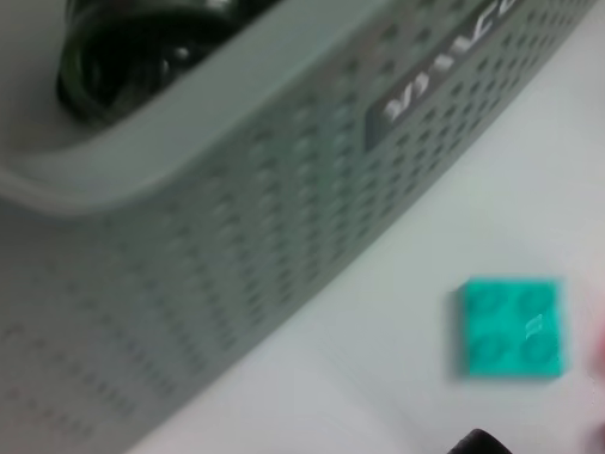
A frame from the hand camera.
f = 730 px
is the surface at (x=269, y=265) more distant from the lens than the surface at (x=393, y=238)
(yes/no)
No

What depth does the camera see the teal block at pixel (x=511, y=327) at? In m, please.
0.242 m

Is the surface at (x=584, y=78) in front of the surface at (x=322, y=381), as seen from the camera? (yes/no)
No

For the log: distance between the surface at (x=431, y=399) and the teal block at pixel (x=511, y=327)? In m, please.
0.036 m

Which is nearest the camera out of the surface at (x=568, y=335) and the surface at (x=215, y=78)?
The surface at (x=215, y=78)

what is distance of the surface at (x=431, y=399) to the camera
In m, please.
0.243 m

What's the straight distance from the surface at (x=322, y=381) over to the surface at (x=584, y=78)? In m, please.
0.156 m

